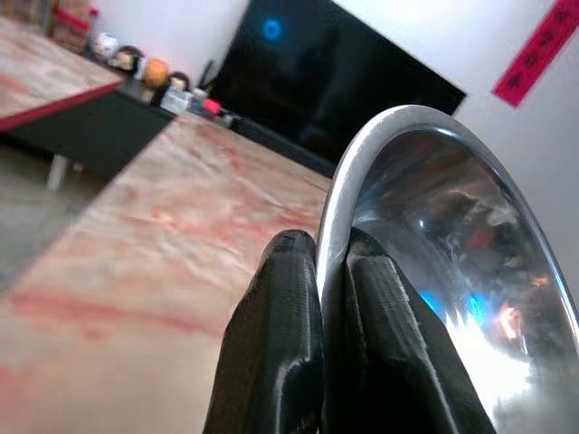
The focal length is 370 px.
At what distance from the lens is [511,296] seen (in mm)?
173

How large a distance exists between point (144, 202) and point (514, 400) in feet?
1.30

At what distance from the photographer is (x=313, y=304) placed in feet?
0.21

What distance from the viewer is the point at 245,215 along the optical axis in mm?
542

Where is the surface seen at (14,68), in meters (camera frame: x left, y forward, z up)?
(0.445, 0.587, 0.240)

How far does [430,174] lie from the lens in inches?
6.05

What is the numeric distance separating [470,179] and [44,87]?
2.188ft

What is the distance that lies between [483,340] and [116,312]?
242 millimetres

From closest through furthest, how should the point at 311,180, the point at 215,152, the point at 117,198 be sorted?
the point at 117,198 < the point at 215,152 < the point at 311,180

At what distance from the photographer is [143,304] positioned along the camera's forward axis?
11.55 inches

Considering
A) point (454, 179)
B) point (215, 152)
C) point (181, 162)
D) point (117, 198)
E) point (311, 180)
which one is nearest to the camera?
point (454, 179)

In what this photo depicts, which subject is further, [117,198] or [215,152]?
[215,152]

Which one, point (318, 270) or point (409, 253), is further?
point (409, 253)

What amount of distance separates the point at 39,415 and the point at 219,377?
0.19 m

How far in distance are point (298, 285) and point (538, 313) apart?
0.15 meters

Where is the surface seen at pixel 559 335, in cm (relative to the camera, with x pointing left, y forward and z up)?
(-11.8, 16.3, -5.2)

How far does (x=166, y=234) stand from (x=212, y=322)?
126mm

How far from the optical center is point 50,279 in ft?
0.88

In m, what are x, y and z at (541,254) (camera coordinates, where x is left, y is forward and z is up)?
(-0.114, 0.168, -0.017)

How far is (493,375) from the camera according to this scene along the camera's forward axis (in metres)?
0.17

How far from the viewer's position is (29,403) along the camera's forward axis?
19.3cm

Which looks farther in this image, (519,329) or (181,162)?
(181,162)

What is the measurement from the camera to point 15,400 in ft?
0.63
